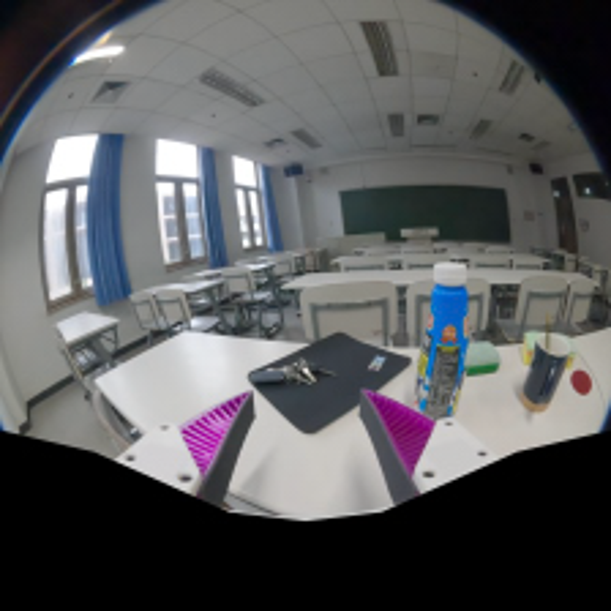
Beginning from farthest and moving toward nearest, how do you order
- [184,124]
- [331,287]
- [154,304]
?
1. [184,124]
2. [154,304]
3. [331,287]

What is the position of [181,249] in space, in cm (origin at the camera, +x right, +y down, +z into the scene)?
(-201.8, -89.2, 343.1)

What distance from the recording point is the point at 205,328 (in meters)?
1.954

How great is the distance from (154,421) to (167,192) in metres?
3.885

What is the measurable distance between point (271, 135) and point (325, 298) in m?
4.204

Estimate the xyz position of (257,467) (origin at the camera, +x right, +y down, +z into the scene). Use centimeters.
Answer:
(-6.2, 20.9, 24.9)

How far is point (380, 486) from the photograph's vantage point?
0.197 m

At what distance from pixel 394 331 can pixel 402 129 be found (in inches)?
189.40

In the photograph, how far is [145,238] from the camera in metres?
2.708

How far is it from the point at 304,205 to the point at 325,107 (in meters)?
3.758

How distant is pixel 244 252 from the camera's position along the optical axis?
16.320 ft

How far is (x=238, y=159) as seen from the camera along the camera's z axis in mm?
4648

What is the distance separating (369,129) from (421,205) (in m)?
2.722

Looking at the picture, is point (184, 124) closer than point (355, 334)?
No

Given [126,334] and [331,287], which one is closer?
[331,287]

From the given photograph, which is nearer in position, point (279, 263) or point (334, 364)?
point (334, 364)

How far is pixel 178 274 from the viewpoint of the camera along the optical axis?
11.042 feet

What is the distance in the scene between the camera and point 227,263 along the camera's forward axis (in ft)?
13.883

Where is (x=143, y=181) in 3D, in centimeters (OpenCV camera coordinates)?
(-234.1, -177.2, 246.4)

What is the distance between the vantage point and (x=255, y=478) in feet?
0.758

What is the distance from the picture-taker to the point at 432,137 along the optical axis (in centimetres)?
384.2

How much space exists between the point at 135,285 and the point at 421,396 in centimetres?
340.7

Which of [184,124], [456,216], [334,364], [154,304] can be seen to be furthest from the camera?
[456,216]
